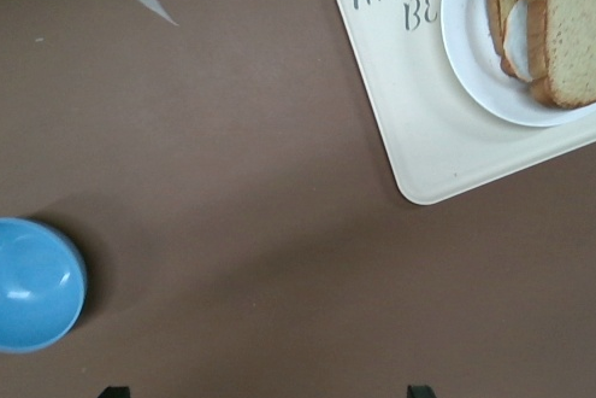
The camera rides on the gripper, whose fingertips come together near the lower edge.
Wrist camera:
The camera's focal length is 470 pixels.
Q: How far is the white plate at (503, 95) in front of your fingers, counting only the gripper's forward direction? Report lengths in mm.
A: approximately 347 mm
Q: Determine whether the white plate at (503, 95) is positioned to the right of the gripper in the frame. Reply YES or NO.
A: YES
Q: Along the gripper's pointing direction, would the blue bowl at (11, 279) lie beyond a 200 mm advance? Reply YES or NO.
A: YES
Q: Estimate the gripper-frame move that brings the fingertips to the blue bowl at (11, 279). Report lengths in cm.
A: left 29.2 cm; down 2.9 cm; forward 31.7 cm
